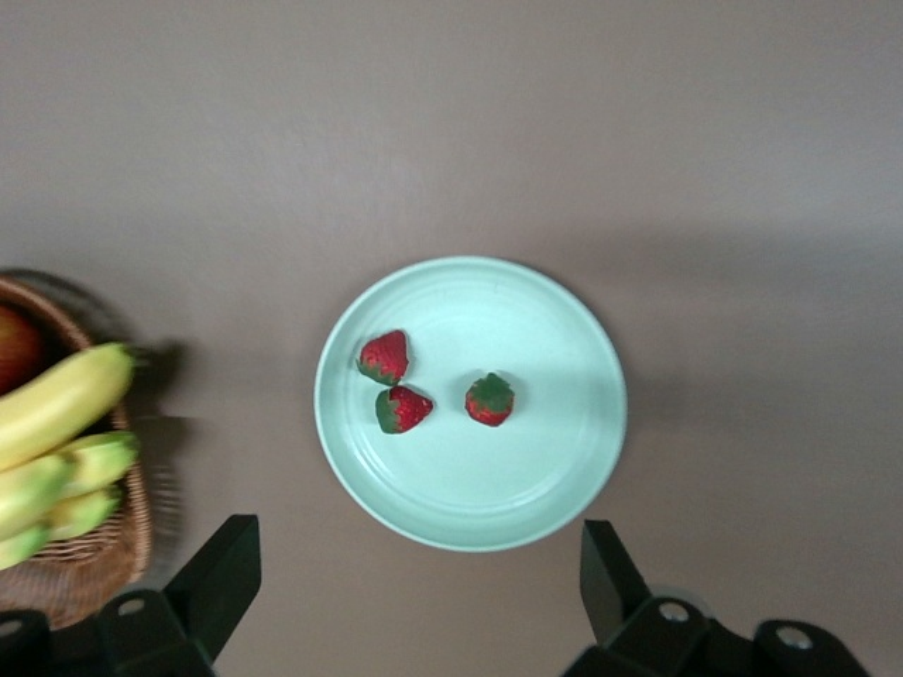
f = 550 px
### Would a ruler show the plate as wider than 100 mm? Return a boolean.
True

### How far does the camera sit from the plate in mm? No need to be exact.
363

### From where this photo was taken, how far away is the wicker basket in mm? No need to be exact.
426

